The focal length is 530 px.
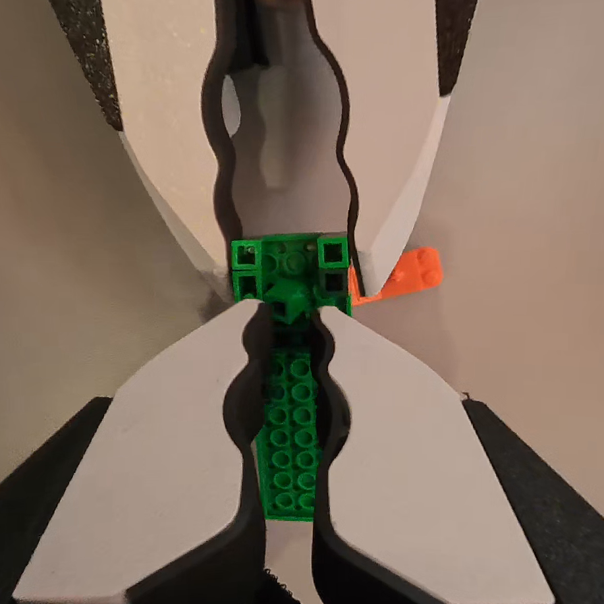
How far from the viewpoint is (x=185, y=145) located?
0.14 metres

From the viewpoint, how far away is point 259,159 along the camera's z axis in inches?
8.39

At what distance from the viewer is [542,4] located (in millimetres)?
224

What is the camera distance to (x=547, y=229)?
9.01 inches

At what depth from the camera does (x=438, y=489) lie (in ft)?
0.25

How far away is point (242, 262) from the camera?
0.15 m

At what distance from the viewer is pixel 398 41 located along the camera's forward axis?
0.406 feet

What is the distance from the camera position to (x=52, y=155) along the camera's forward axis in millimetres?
203

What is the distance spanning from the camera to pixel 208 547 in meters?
0.07
